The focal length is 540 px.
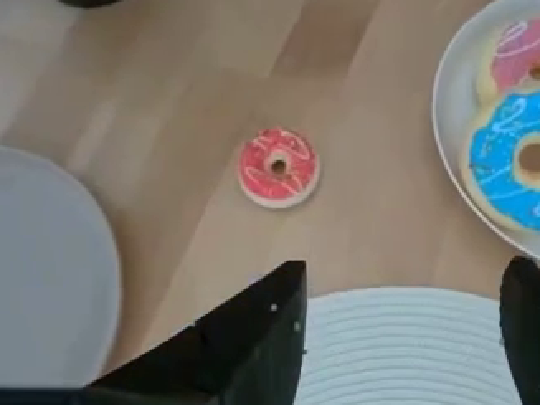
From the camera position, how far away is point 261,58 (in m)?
0.360

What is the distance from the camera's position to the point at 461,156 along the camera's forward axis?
0.293 meters

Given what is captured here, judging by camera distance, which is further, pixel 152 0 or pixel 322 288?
pixel 152 0

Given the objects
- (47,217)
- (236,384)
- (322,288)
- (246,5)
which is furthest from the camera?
(246,5)

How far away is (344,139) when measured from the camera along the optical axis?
1.095ft

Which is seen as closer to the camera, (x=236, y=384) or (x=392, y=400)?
(x=236, y=384)

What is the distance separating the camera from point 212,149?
0.343m

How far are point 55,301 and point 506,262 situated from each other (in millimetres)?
257

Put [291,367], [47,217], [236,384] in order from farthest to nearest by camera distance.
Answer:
[47,217] → [291,367] → [236,384]

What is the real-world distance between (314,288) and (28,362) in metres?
0.158

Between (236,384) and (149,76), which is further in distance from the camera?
(149,76)

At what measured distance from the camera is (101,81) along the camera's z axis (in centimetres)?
36.9

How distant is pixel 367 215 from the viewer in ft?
1.039

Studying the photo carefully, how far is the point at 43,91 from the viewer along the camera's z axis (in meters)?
0.372

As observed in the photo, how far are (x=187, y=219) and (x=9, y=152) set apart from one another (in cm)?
10.9

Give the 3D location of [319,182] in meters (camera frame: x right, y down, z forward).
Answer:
(0.031, -0.012, 0.327)

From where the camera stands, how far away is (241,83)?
0.356 m

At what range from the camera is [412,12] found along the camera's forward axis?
1.171ft

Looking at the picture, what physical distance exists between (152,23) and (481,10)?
22.6 centimetres

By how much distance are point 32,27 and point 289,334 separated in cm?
36.9

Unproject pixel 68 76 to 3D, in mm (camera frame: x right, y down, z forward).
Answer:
(-129, -82, 373)

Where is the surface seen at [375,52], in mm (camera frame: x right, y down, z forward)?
(71, -101, 351)

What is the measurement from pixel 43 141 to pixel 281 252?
0.167 m
